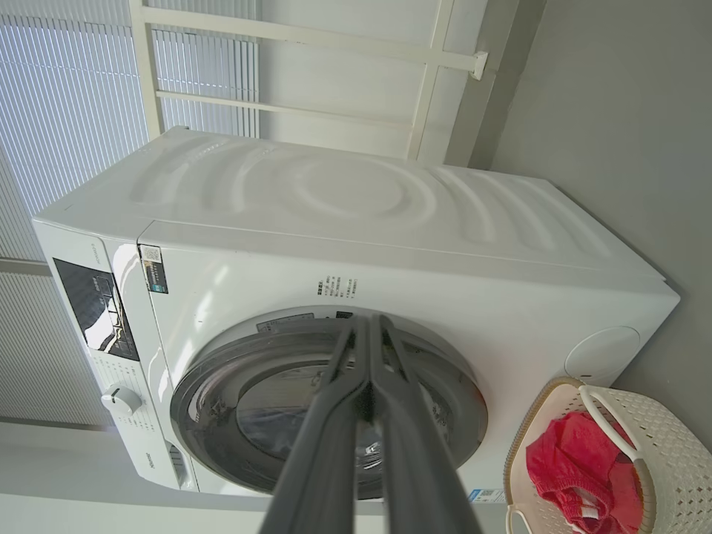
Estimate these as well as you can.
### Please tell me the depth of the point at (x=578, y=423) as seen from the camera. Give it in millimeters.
527 mm.

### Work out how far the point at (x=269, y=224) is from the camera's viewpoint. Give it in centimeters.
53.1 cm.

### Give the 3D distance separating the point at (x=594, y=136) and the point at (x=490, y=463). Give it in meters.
0.709 m.

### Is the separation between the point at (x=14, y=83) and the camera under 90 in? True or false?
True.

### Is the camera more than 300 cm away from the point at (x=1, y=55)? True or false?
False.

